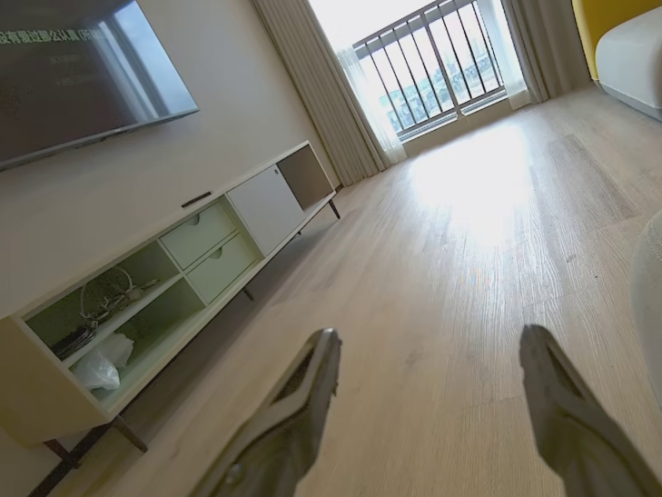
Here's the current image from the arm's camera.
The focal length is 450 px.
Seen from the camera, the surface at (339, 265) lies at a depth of seven feet.
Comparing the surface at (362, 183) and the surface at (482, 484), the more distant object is the surface at (362, 183).
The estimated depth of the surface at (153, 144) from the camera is seven feet.
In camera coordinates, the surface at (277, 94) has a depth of eleven feet.
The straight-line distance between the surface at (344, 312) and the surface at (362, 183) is seven feet.
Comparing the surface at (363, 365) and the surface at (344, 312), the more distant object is the surface at (344, 312).
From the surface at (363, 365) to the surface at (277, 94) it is eight feet.
